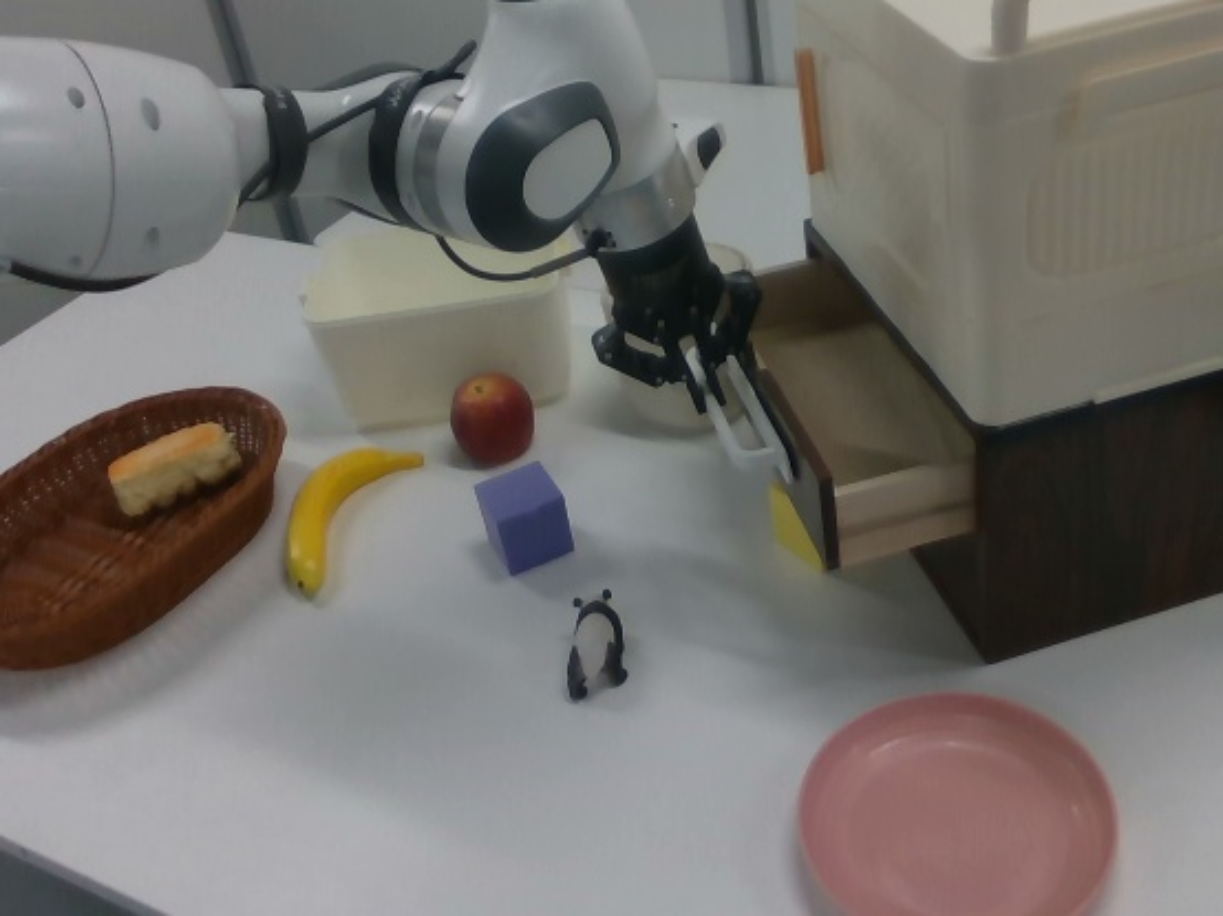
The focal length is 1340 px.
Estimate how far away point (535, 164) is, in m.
0.76
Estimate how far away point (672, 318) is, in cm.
95.6
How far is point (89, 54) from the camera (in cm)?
58.4
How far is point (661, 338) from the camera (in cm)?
95.6
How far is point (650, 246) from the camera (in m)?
0.90
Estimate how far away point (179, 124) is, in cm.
59.4
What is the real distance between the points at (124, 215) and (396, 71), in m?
0.29
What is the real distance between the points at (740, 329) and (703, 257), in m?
0.08
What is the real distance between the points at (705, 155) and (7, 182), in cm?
47.2
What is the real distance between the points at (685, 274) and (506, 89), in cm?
20.1
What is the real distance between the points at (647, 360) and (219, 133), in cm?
43.4
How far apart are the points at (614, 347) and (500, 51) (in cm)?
25.9
